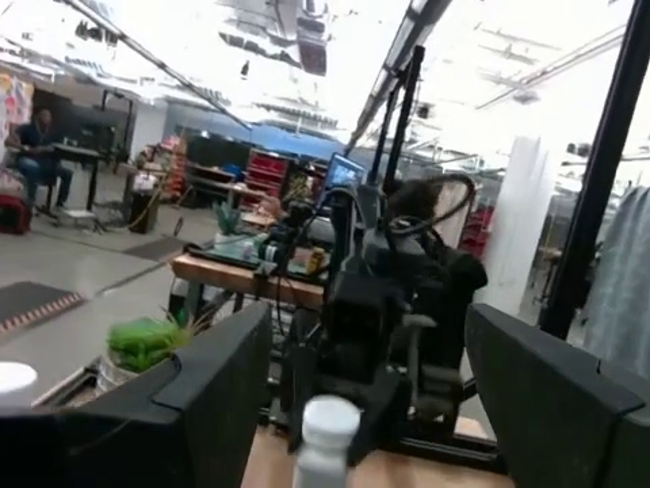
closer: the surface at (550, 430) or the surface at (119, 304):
The surface at (550, 430)
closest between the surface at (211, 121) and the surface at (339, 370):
The surface at (339, 370)
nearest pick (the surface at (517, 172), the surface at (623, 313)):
The surface at (623, 313)
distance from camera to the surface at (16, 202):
14.8 ft
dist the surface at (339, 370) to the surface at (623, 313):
9.7 ft
